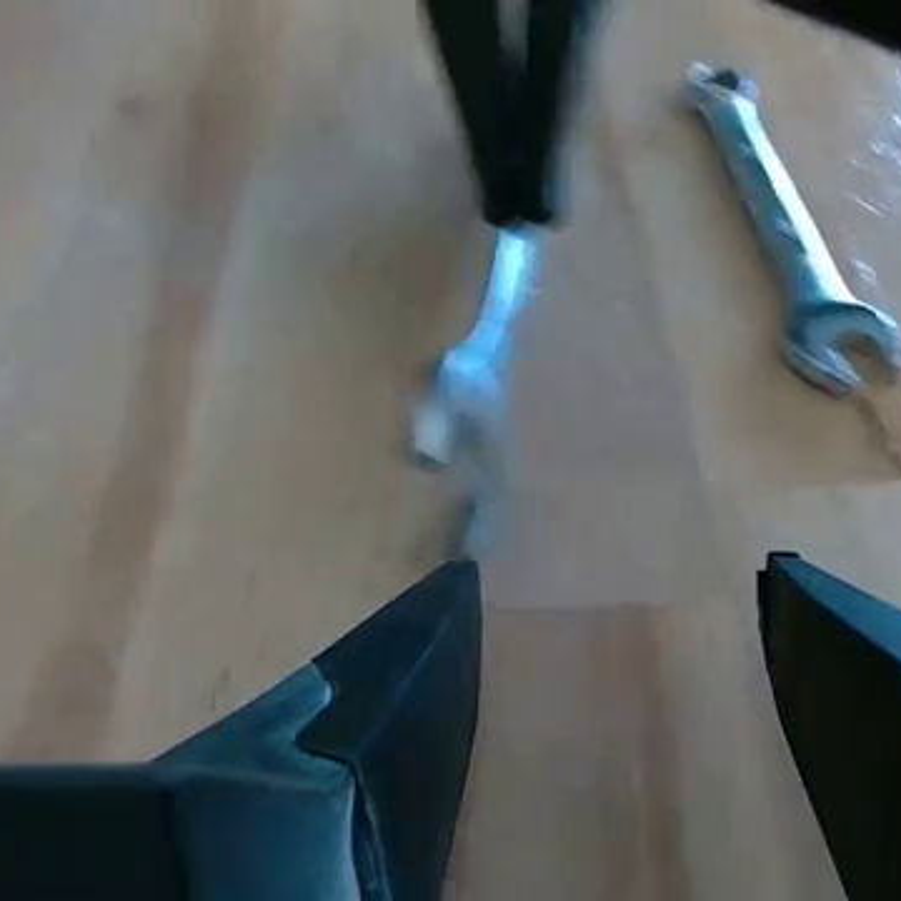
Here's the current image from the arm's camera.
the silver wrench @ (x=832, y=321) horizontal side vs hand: right
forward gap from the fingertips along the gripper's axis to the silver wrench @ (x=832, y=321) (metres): 0.06
